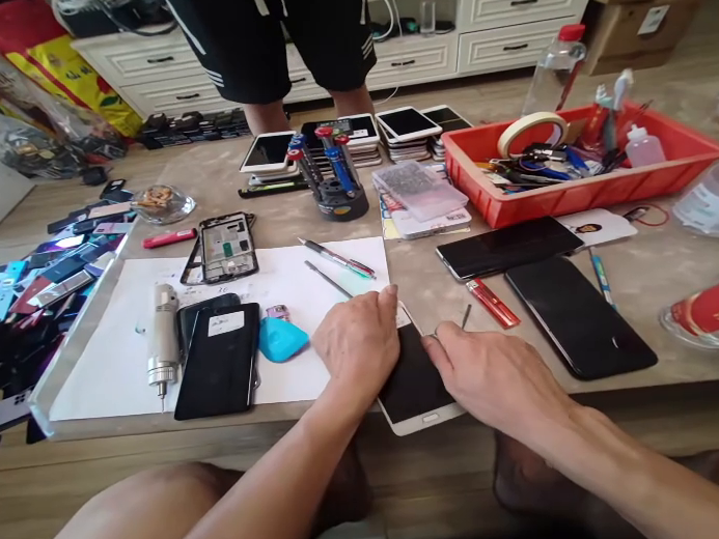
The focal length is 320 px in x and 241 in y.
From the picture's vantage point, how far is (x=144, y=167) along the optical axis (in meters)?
1.528

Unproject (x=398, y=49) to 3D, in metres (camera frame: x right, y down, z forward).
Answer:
(0.166, -1.224, 1.310)

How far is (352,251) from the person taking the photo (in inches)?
17.21

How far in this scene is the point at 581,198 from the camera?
389mm

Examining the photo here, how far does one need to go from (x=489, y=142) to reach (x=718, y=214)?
310 millimetres

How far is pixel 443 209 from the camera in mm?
437

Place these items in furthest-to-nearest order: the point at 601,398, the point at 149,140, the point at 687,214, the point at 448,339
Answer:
the point at 149,140
the point at 601,398
the point at 687,214
the point at 448,339

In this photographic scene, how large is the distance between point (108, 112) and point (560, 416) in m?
2.083

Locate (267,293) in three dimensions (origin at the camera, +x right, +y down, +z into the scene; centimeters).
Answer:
(-11.6, 4.0, 42.3)

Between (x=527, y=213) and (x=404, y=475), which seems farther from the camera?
(x=404, y=475)

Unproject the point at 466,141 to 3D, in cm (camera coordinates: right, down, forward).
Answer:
(16.4, -25.9, 47.5)

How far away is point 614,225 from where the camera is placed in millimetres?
387

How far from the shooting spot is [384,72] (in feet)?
4.604

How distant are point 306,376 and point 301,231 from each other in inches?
10.42

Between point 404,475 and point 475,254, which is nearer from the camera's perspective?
point 475,254

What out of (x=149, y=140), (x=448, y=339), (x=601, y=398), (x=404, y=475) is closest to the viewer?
(x=448, y=339)

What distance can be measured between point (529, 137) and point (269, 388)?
0.579 metres

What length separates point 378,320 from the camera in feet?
1.006

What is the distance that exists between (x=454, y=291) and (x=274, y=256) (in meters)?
0.253

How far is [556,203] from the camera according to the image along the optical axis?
0.391 m

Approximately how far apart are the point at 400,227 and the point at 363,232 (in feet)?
0.181

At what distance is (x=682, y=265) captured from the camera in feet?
1.136

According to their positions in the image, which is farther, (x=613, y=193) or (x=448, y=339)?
(x=613, y=193)
